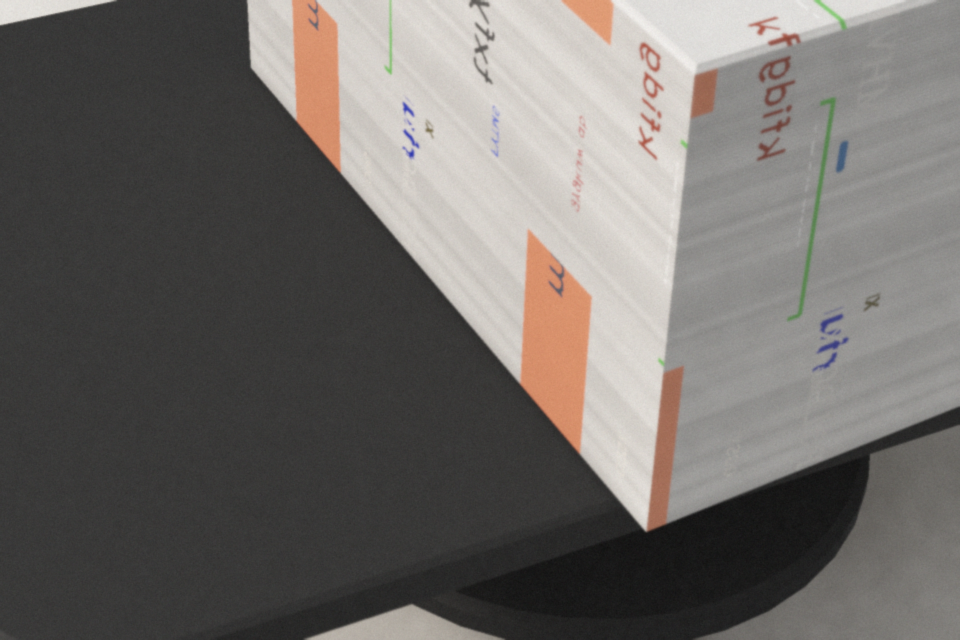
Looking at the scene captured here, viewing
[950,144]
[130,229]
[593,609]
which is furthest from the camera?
[593,609]

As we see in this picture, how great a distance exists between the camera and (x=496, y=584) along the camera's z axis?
1.231 feet

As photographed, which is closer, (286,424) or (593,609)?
(286,424)

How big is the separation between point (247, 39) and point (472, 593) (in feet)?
0.359

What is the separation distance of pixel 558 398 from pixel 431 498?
24mm

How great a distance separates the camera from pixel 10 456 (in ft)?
1.007

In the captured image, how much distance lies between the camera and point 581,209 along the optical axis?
0.934ft

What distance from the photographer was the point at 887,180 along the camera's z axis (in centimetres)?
27.8

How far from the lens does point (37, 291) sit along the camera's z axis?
1.101 feet

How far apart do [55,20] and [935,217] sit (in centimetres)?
18.2

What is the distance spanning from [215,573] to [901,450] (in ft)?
0.566

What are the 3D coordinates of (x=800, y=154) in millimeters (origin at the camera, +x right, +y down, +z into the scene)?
(40, -21, 266)

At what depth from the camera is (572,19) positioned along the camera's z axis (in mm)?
271

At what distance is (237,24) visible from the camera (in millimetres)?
396

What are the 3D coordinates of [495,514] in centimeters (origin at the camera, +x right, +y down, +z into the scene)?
(0.2, 2.7, 30.0)

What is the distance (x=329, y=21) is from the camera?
1.128 ft

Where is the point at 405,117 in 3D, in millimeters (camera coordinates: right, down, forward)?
(-11, -31, 328)

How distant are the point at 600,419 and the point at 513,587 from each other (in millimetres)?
83

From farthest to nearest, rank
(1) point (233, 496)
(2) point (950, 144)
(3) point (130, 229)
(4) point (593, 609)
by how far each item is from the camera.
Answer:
(4) point (593, 609) → (3) point (130, 229) → (1) point (233, 496) → (2) point (950, 144)

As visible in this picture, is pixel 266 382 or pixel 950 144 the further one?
pixel 266 382

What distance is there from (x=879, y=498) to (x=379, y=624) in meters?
0.100

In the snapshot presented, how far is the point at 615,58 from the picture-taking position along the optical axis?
0.866ft
